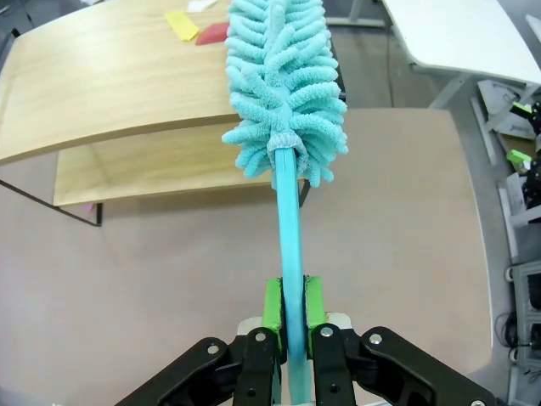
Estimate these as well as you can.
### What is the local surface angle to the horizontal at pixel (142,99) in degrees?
about 0 deg

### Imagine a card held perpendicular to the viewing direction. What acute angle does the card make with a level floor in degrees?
about 14 deg

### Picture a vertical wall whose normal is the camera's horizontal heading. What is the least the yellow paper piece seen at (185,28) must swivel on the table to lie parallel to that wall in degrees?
about 57 deg

